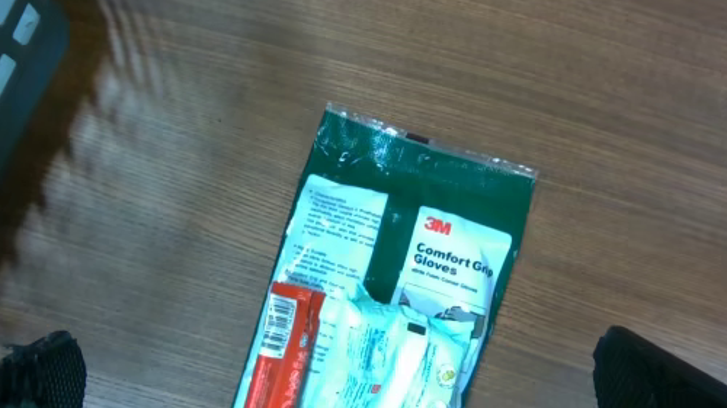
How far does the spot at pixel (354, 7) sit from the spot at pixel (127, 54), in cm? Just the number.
15.6
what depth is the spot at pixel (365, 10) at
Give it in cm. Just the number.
32.1
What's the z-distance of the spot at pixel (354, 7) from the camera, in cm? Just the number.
32.1
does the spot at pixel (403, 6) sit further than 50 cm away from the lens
no
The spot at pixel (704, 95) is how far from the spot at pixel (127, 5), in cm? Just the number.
40.1
